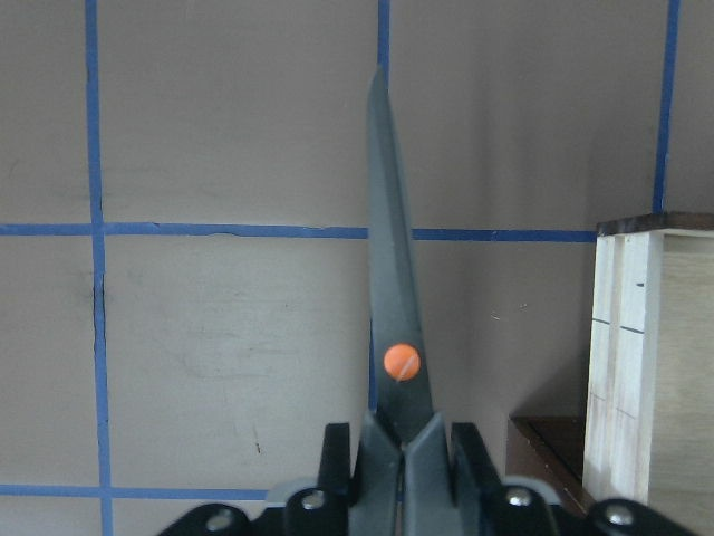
A string stretched from pixel <611, 285> to pixel <204, 188> would measure 13 inches.
Relative to the camera, pixel <234, 295> sits at a depth of 18 inches.
As far as I can tell, pixel <653, 63> is 17 inches from the camera.
